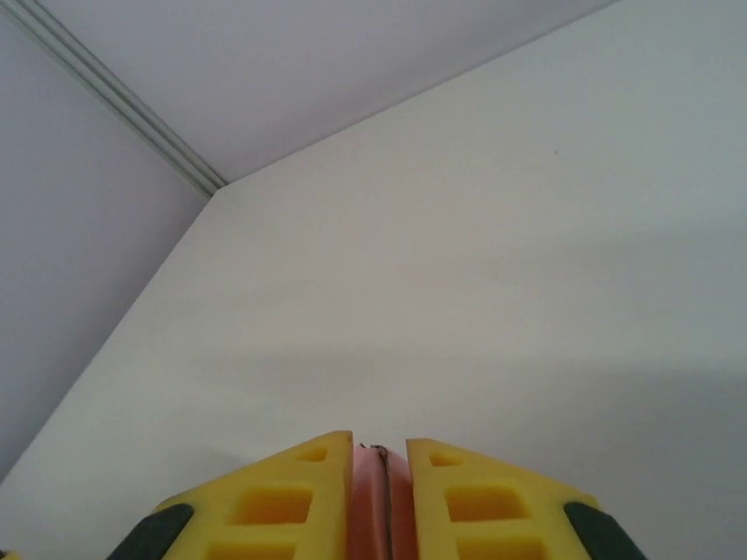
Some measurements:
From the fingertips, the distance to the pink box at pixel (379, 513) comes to 1.7 cm.
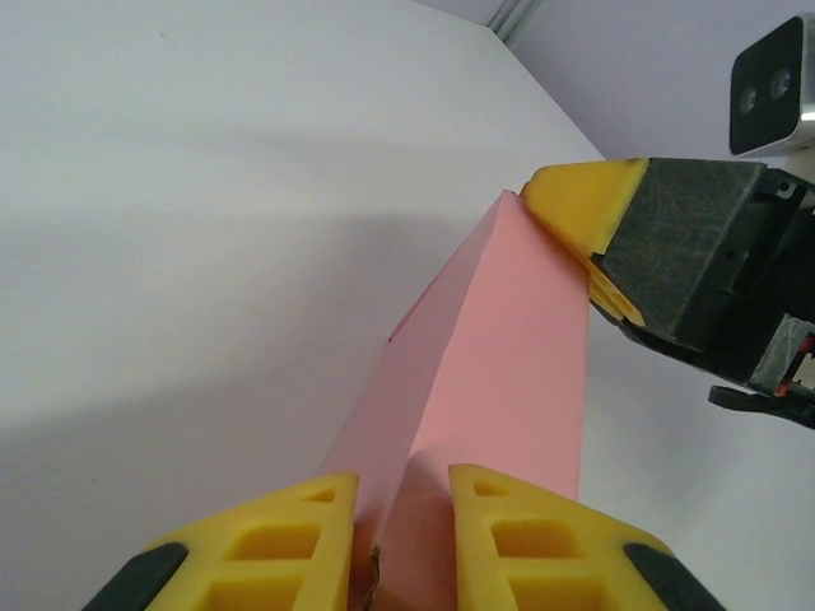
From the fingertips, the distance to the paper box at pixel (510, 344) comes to 5.4 cm.
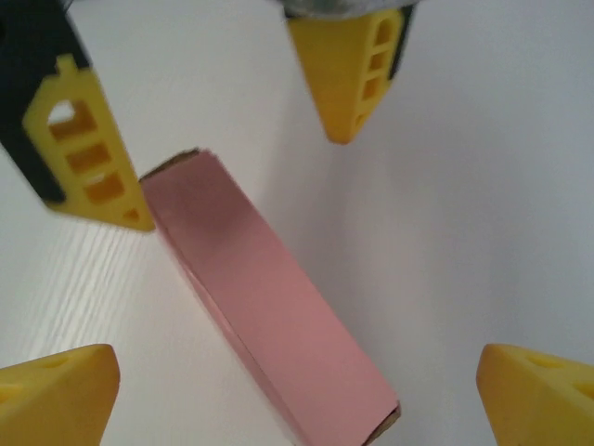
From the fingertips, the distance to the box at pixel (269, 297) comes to 6.0 cm.
